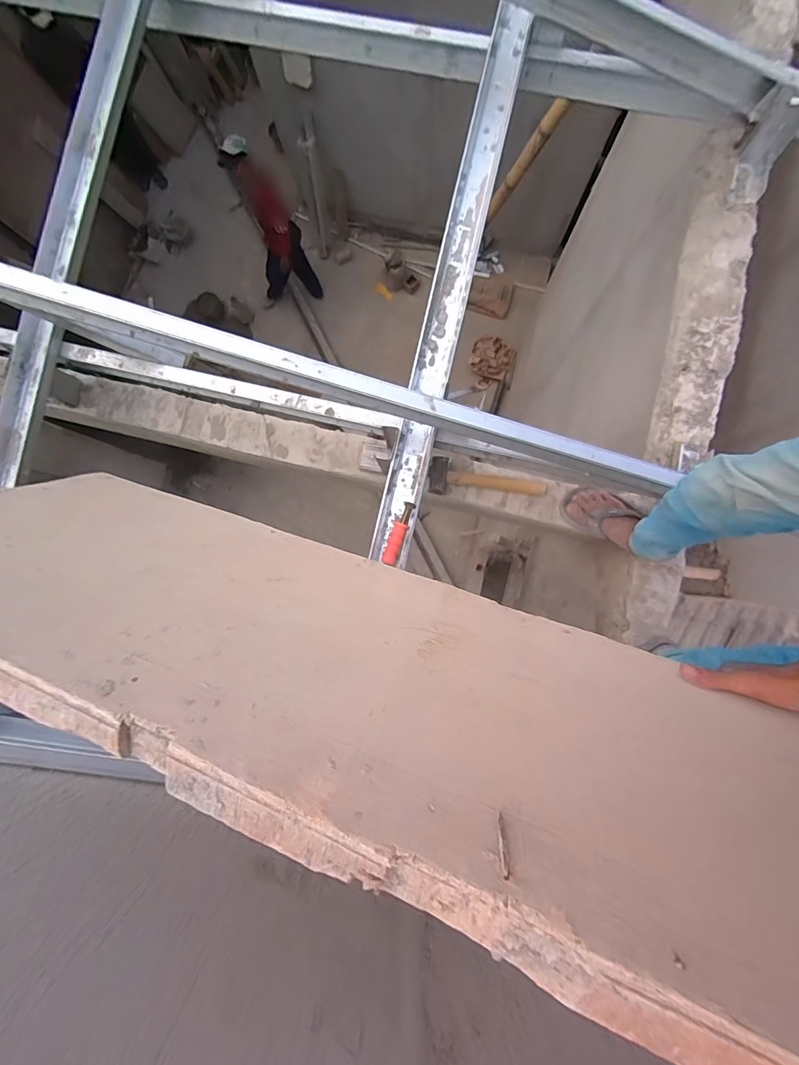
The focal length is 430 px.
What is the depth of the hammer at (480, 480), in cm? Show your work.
Edge pixels: (428, 480), (547, 484)
Real span parallel to the image plane ≈ 29.3 cm
Apparent span = √((547 - 428)² + (484 - 480)²) = 119 px
Distance from the camera = focal length · real span / apparent span = 430 · 29.3 / 119 = 105.9 cm
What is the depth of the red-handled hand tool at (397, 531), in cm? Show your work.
Edge pixels: (407, 503), (387, 565)
Real span parallel to the image plane ≈ 13.7 cm
Apparent span = √((407 - 387)² + (565 - 503)²) = 65 px
Distance from the camera = focal length · real span / apparent span = 430 · 13.7 / 65 = 90.6 cm
